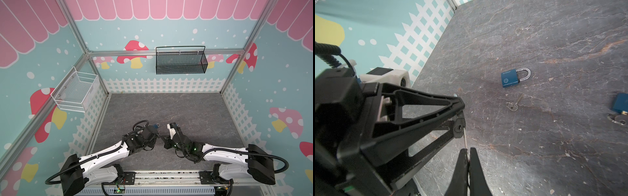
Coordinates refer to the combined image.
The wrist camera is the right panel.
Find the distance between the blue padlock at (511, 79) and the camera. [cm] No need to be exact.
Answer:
25
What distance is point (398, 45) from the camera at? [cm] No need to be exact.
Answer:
53
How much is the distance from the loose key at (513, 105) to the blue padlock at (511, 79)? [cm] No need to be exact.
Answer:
6
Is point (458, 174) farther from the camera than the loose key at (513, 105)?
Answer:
no
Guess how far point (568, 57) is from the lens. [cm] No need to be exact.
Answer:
22
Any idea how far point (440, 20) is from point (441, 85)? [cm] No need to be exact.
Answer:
46
